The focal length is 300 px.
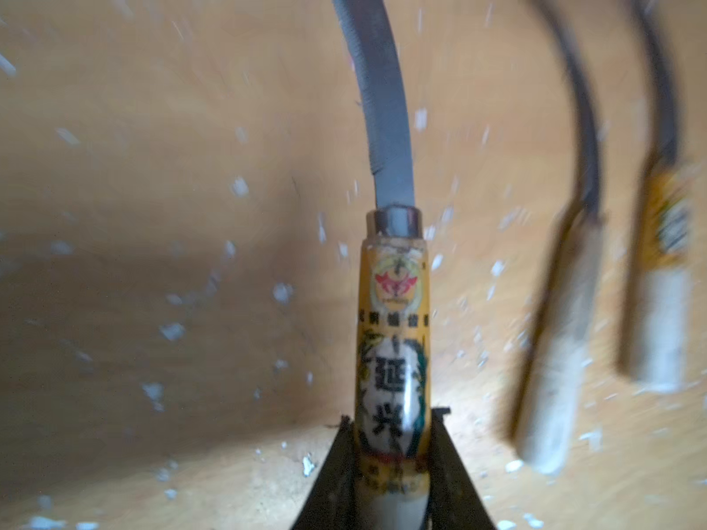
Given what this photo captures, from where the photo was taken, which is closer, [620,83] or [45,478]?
[45,478]

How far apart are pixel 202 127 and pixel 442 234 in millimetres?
131

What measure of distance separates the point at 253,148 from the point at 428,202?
9.4 centimetres

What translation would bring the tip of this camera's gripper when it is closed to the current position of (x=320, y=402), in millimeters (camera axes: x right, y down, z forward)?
(-27, 12, 54)

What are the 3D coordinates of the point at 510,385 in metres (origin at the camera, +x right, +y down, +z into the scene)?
(0.089, 0.064, 0.158)

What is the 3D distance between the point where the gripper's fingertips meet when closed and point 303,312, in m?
0.073

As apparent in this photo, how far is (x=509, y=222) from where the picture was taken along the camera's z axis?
0.545ft

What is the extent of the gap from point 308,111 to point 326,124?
0.011 m

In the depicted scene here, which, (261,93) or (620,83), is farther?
(620,83)

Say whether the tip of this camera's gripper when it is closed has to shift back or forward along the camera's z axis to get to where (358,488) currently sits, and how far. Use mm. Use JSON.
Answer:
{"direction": "back", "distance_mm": 29}

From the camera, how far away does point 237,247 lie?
0.150 metres

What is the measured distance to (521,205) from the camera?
0.168 m

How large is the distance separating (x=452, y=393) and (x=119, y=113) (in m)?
0.206

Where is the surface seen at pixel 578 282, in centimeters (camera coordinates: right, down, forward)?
(12.2, 0.9, 14.8)

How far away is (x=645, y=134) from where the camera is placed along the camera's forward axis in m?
0.181

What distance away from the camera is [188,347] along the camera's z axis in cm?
14.5

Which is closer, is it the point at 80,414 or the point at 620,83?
the point at 80,414

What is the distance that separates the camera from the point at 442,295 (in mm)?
159

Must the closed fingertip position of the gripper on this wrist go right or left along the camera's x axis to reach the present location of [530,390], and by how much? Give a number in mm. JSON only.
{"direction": "right", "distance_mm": 83}

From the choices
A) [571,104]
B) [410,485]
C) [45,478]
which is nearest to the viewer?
[410,485]

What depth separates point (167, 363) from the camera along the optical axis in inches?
5.66

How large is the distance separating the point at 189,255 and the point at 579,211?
216 mm

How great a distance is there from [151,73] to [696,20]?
360 mm

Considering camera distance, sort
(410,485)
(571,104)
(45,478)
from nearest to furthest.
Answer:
(410,485)
(45,478)
(571,104)

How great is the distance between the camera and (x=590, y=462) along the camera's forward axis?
0.160 meters

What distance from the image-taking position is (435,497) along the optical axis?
6.1 centimetres

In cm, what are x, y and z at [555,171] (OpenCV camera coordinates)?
(12.6, -5.5, 17.2)
